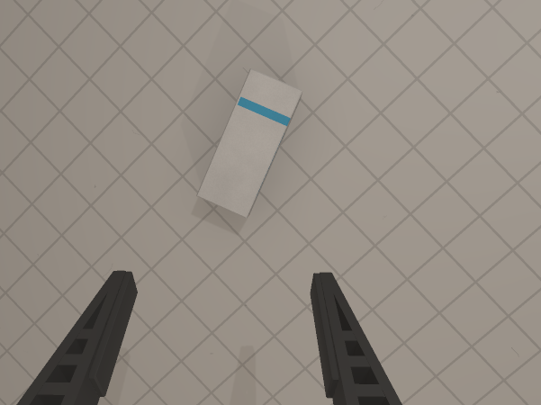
teleop check: sideways distance from claw to the box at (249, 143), in millimeters?

right 9

What's the distance between the gripper's fingertips and point (199, 293), in millimeters? Just the number.

132

Along the gripper's pointing direction, how far is the fingertip plane from the box, in millimeters? Just the number.

112

How far does the TCP still need to travel forward to reach the level of point (392, 46), in millimeters? Just the number.

164

